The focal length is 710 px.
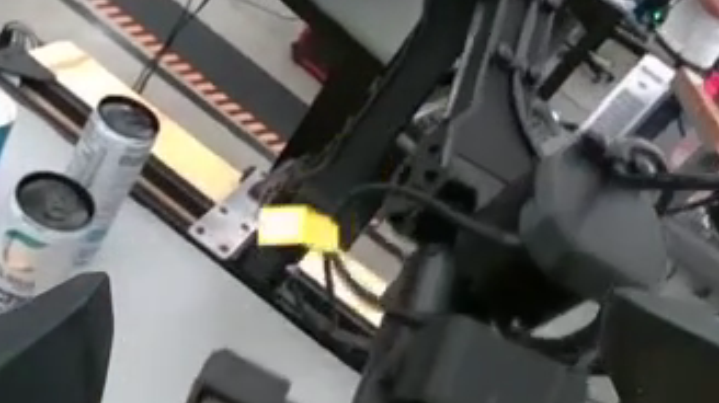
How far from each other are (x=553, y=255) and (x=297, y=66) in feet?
10.94

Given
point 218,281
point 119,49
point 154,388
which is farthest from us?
point 119,49

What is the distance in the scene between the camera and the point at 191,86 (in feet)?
9.15

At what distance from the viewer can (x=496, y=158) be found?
38.9 cm

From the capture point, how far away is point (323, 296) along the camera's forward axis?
2.575 ft

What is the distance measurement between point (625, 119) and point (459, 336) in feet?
10.77

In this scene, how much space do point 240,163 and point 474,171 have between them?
225.5 cm

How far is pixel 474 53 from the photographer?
0.43 meters

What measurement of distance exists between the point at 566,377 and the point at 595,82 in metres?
4.26

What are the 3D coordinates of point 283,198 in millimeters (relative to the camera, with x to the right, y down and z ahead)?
(-77, -3, 705)

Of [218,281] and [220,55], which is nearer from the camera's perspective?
[218,281]

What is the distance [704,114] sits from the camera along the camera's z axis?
2.56 metres

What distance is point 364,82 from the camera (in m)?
1.16

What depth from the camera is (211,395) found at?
0.857 ft

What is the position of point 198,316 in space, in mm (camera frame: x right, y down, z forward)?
(-156, 110, 672)

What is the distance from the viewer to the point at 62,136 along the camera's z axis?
2.430ft

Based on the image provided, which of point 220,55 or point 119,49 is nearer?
point 119,49

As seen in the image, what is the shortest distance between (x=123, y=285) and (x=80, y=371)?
1.933 feet

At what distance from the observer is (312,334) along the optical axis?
2.444ft

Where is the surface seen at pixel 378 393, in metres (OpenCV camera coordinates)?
(0.007, 0.076, 0.284)

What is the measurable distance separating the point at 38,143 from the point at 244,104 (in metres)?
2.27

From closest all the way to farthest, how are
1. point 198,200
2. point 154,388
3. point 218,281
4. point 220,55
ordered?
point 154,388 < point 218,281 < point 198,200 < point 220,55

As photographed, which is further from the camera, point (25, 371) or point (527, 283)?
point (527, 283)
